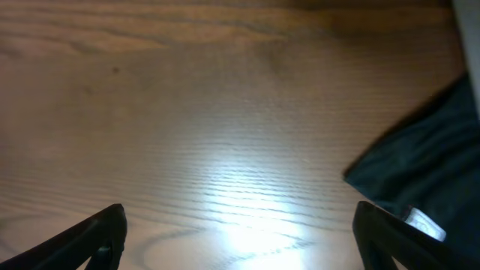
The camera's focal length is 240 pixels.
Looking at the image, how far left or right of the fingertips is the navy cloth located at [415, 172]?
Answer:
13.8cm right.
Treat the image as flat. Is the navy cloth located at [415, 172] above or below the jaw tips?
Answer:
Above.
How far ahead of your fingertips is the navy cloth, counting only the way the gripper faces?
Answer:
8.8cm.
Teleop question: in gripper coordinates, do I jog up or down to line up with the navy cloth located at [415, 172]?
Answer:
Down.
